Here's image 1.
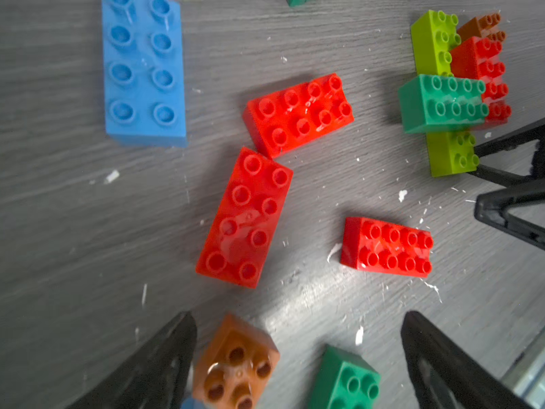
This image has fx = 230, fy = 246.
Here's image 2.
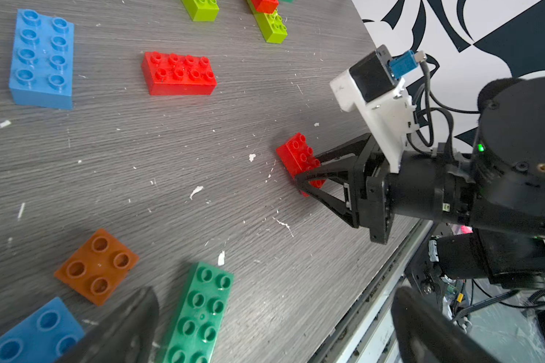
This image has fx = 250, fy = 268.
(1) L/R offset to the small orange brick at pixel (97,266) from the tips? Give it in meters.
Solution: 0.106 m left
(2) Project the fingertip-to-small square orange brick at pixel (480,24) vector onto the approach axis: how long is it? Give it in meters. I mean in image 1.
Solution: 0.199 m
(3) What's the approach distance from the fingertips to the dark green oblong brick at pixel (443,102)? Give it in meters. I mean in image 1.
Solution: 0.108 m
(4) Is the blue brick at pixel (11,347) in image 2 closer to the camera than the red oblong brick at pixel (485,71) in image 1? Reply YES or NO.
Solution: YES
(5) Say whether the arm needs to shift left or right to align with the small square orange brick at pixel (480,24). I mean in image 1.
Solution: right
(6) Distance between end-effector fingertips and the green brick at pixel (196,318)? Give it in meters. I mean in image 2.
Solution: 0.105 m
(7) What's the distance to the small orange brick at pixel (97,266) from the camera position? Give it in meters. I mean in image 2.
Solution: 0.151 m
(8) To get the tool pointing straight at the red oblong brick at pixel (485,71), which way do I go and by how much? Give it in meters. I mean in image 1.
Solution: 0.150 m right, then 0.089 m up
